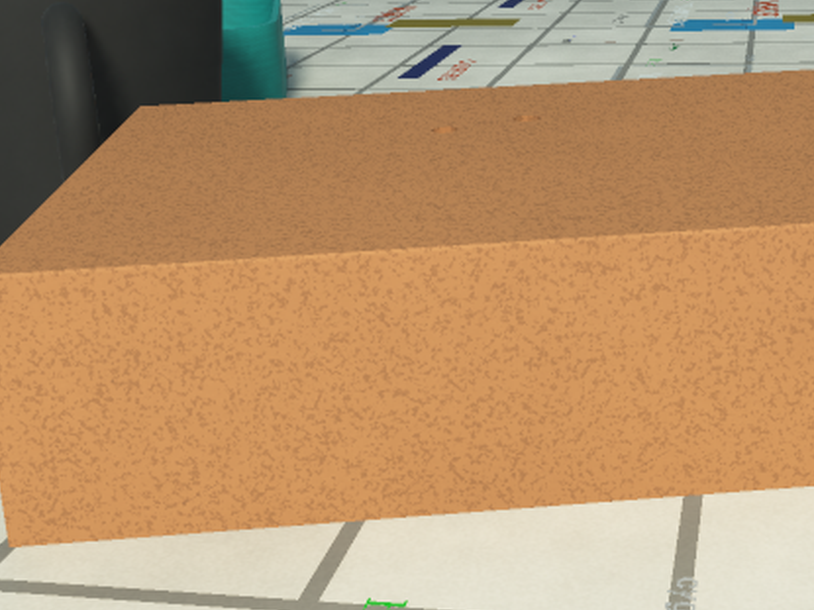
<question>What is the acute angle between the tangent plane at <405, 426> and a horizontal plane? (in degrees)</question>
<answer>90</answer>
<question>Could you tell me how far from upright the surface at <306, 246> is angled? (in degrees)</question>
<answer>89</answer>
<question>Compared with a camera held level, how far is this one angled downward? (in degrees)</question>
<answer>20</answer>
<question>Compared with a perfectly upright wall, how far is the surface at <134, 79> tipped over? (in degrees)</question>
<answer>6</answer>
